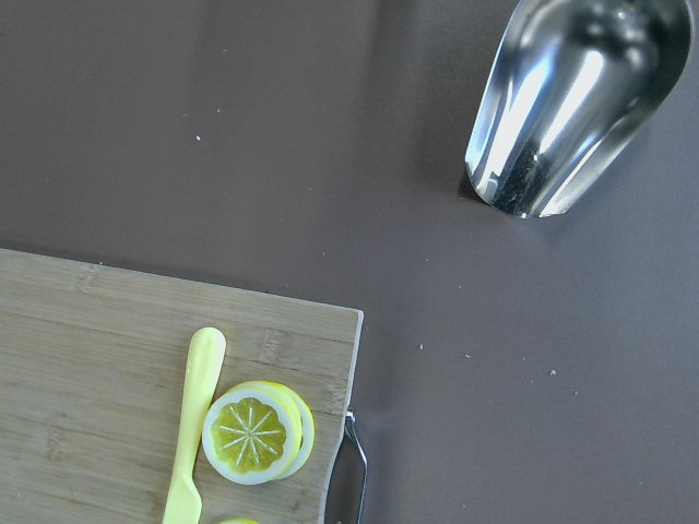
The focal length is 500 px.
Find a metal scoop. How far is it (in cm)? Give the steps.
Pixel: (583, 70)
Opposite edges: (490, 72), (644, 121)
Size in pixels = √((644 - 490)² + (121 - 72)²) = 162 px
True size ≈ 9.0 cm
Depth = focal length × true size / size in pixels = 500 × 9.0 / 162 = 27.8 cm
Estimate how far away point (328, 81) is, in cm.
33.7
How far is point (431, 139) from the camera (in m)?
0.325
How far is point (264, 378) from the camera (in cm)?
31.4
